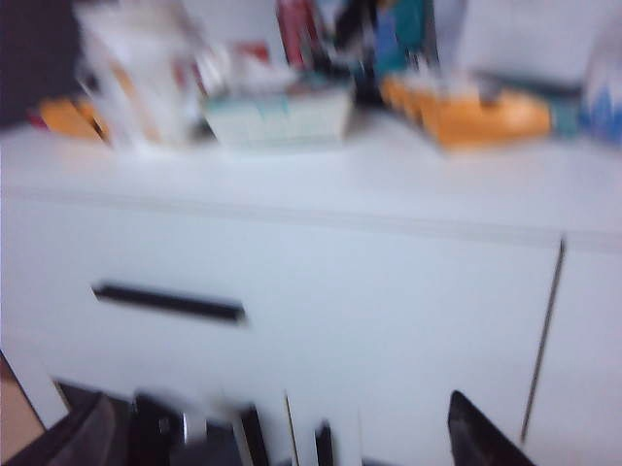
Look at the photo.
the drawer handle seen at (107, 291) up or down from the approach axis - down
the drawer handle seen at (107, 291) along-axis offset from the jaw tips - 25.5 centimetres
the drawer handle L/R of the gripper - left
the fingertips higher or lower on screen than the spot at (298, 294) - lower
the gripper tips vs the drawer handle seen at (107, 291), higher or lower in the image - lower
